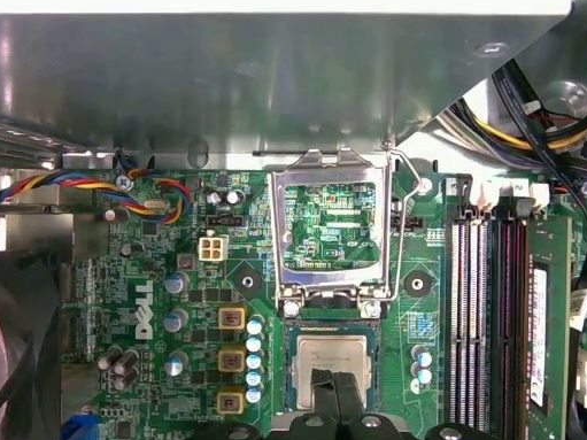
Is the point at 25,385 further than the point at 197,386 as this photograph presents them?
No

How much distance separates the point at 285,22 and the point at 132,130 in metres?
0.106

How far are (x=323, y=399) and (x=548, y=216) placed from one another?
0.116m

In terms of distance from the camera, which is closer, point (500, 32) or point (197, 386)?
point (500, 32)

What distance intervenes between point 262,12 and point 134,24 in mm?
19

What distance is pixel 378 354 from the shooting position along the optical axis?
20.2 centimetres

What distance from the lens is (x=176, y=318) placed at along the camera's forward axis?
19.7 cm

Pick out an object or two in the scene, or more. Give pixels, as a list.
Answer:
- cpu (337, 364)

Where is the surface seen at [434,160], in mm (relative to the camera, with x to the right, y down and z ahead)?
(66, -28, 210)

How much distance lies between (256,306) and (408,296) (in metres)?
0.068

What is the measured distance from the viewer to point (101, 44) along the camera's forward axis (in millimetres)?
74

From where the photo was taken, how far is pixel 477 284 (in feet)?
0.650

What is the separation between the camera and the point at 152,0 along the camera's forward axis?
61 millimetres

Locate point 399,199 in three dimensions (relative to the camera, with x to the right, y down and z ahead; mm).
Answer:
(46, -9, 198)

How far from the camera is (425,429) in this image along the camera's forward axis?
202 millimetres

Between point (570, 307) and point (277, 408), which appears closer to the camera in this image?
point (570, 307)

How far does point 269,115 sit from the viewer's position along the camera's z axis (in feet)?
0.419

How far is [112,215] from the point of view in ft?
0.656
